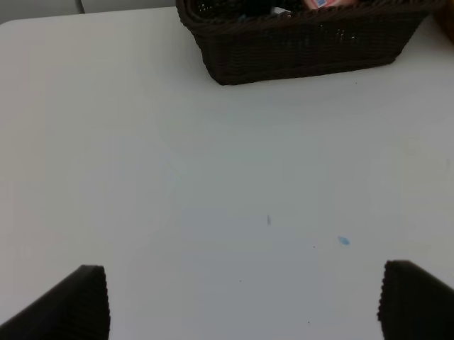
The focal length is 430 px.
the dark basket at <305, 49> distance along gripper axis = 0.420 metres
the dark basket at <305, 49> side relative to gripper (left/right) = right
in-hand camera vertical offset from the gripper's centerline to the dark basket at <305, 49> = up 0.010 metres
